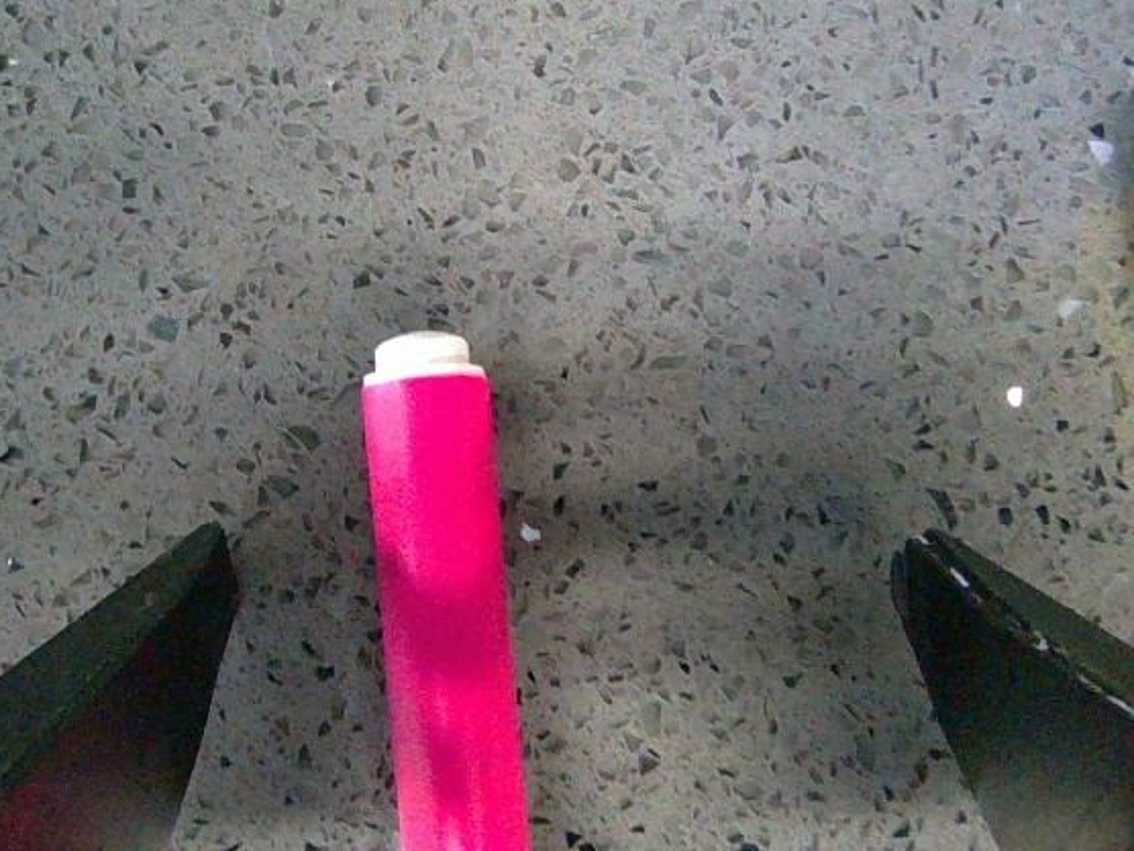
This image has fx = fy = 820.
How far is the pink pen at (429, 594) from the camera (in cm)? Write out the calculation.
Actual size ≈ 1.5 cm
Endpoints: (381, 599), (505, 588)
Size in the image = sqrt((505 - 381)^2 + (599 - 588)^2) = 124 px
Distance from the camera = focal length * actual size / size in the image = 820 * 1.5 / 124 = 9.9 cm
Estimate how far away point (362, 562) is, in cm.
10.4
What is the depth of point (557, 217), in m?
0.109
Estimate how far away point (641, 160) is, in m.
0.110
